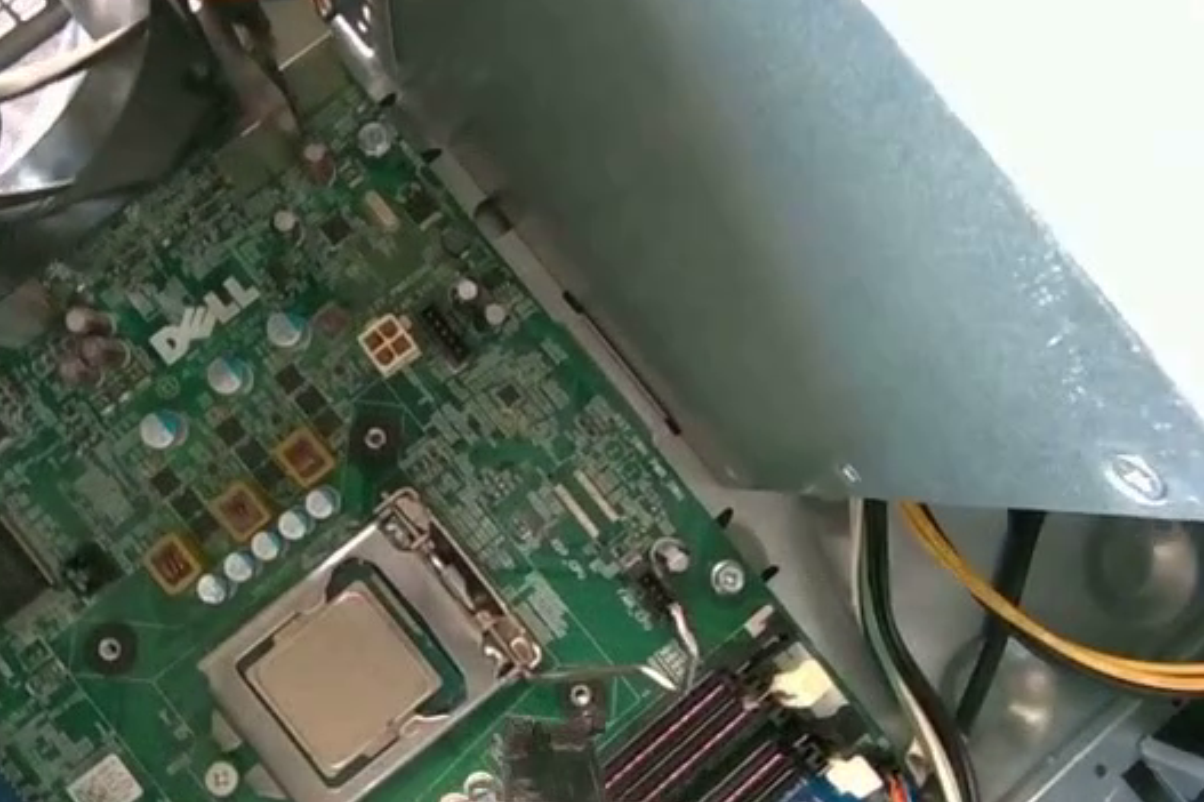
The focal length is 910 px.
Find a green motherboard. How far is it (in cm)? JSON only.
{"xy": [270, 364], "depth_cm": 21.0}
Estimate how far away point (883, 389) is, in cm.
11.9
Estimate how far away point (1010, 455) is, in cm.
10.2
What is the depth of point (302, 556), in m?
0.205
